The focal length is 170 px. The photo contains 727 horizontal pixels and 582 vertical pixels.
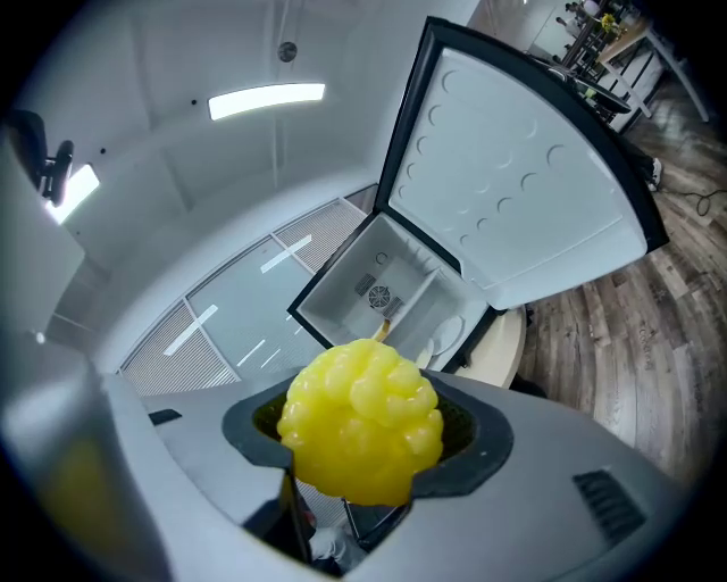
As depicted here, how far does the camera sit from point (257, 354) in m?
1.207

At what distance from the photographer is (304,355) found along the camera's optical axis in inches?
51.23

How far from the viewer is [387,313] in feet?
2.141

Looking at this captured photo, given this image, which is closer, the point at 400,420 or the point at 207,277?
the point at 400,420

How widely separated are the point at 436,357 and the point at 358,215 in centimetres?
214.4

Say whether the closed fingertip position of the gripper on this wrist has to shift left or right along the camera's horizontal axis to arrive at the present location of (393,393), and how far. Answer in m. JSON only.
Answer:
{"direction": "right", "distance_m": 0.020}

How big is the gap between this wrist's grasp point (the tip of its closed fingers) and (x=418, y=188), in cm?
36.4

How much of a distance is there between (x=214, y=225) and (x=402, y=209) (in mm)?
2327

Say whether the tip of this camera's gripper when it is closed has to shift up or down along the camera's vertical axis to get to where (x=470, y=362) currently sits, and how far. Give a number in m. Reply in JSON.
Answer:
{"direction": "down", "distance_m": 0.155}

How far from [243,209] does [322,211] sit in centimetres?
102.6

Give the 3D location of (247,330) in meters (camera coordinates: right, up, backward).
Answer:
(-1.006, -0.375, -1.268)

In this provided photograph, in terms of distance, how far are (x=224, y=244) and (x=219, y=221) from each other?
1.412ft

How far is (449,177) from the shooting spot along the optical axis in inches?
10.49

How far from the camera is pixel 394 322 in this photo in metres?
0.493

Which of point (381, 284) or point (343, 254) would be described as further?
point (381, 284)

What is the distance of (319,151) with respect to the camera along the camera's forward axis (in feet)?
8.534

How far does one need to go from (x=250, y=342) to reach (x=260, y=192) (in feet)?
6.542

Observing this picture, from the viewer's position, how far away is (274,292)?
4.861 ft

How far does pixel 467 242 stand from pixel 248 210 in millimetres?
2416

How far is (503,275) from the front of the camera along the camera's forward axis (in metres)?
0.317

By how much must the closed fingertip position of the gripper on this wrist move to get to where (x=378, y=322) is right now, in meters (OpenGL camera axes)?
(0.060, -0.087, -0.547)

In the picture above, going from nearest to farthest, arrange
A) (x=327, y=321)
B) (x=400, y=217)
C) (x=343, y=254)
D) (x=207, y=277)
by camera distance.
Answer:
(x=400, y=217) < (x=343, y=254) < (x=327, y=321) < (x=207, y=277)

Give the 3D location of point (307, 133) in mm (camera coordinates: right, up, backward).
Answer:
(-911, 2405, -2092)

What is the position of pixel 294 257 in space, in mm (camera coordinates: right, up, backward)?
(-734, 300, -1699)

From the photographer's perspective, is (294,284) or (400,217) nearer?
(400,217)

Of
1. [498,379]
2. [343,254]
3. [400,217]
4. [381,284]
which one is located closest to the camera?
[498,379]

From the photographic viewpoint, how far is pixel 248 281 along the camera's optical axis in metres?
1.464
